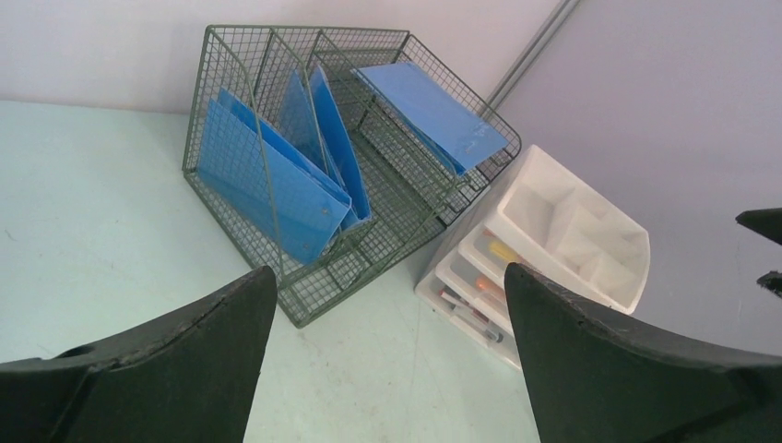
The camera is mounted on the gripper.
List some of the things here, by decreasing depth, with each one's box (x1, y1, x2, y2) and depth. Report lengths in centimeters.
1. green wire file rack: [183, 25, 521, 328], 82.8 cm
2. white plastic drawer organizer: [416, 146, 650, 367], 61.1 cm
3. blue folder: [359, 62, 508, 175], 58.6 cm
4. blue folder: [278, 69, 344, 187], 55.1 cm
5. blue folder: [310, 66, 372, 230], 52.5 cm
6. blue folder: [197, 90, 351, 264], 52.5 cm

